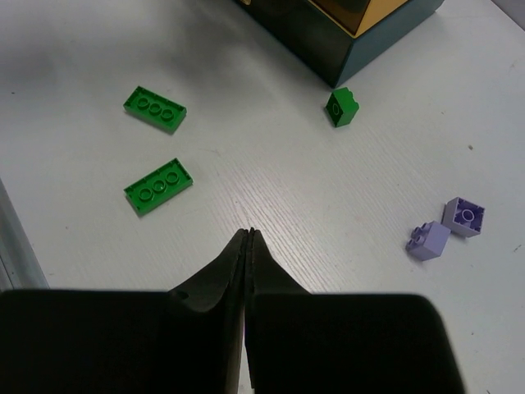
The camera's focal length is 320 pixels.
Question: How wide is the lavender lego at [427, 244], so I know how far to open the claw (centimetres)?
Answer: 3.5

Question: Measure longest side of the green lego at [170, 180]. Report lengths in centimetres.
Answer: 6.5

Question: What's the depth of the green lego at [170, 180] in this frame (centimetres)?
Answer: 34.2

